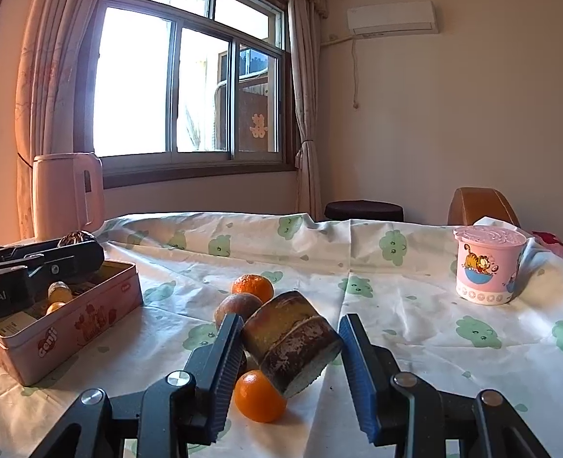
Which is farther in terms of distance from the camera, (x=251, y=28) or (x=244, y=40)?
(x=251, y=28)

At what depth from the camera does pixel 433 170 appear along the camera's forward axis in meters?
2.186

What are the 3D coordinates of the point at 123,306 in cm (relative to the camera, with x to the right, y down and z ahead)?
(-17.8, 8.5, 29.6)

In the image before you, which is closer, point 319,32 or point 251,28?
point 251,28

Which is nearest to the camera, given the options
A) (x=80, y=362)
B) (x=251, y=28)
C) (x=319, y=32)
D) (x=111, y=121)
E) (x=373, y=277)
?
(x=80, y=362)

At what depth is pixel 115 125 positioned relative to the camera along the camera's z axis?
1.307 meters

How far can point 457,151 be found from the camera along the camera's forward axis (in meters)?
2.043

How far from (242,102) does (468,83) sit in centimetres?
180.5

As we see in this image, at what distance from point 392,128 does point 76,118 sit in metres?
2.271

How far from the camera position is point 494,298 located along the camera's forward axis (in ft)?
0.960

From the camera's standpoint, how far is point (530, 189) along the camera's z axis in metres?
1.734

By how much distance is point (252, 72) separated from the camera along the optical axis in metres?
2.159

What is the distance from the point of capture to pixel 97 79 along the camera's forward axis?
1152mm

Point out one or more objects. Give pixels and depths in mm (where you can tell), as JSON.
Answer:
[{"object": "mandarin", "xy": [253, 287]}, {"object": "cut sweet potato chunk", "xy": [293, 341], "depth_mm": 96}, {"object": "brownish round fruit", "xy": [236, 304], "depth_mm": 241}]

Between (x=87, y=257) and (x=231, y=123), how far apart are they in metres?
1.973

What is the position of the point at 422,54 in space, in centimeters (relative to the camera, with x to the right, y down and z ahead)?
(117.2, -148.6, 201.8)

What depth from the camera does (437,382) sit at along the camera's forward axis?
0.608 feet

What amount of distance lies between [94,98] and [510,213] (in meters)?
1.971
